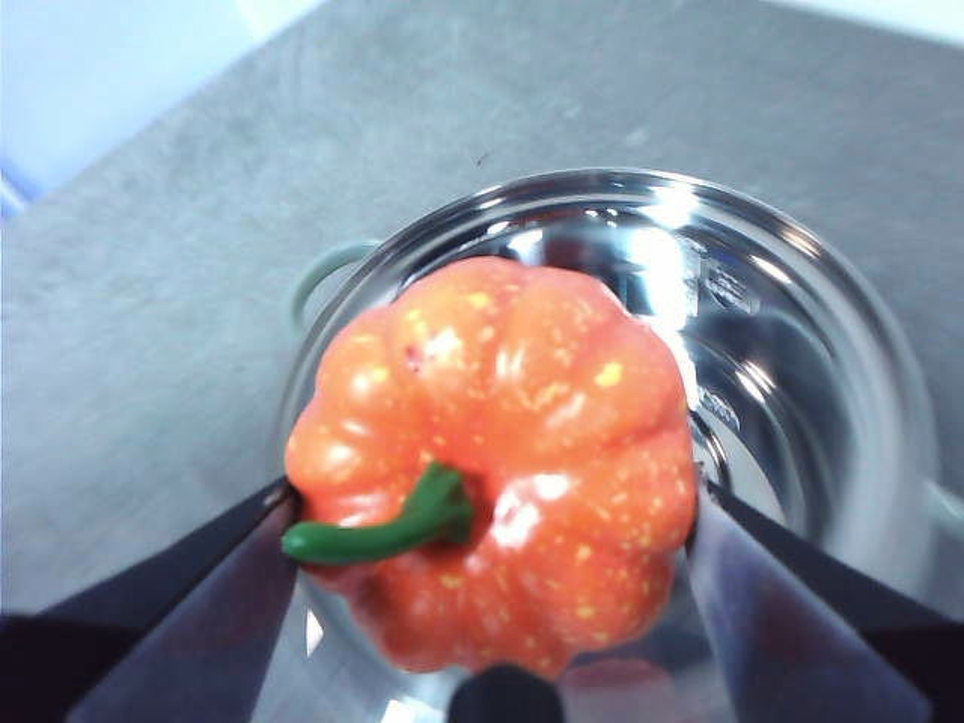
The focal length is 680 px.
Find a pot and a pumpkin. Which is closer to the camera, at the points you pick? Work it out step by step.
Pot: pixel (799, 363), depth: about 27.5 cm
Pumpkin: pixel (527, 408), depth: about 11.9 cm
Comparison: 11.9 < 27.5
Answer: pumpkin
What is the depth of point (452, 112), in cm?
61.6
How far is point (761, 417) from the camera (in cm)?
32.1
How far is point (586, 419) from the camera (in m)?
0.117
